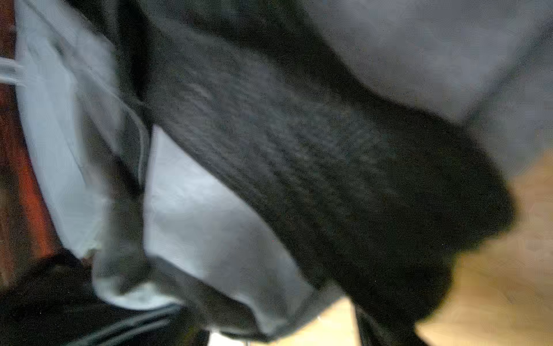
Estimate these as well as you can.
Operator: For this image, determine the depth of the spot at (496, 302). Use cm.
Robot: 8.7 cm
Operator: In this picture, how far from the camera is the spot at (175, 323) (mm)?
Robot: 66 mm
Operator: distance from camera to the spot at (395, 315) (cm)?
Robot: 8.7 cm
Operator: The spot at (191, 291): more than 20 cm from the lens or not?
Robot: no
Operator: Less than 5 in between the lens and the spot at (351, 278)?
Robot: yes
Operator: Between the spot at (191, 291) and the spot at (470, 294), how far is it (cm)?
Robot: 13.2 cm
